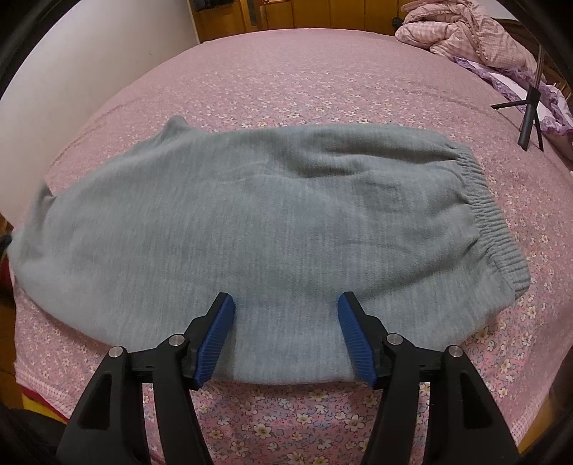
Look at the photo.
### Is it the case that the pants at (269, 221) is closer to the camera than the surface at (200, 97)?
yes

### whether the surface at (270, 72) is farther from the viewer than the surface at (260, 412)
yes

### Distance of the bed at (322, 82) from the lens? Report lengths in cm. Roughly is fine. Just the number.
25

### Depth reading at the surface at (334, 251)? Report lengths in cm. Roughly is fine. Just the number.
12

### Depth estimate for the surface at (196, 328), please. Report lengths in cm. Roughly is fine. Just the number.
8

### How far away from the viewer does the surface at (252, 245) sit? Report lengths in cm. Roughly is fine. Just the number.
12

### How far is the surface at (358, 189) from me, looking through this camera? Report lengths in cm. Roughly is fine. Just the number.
13

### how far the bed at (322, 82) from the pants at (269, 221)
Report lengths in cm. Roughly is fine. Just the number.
26

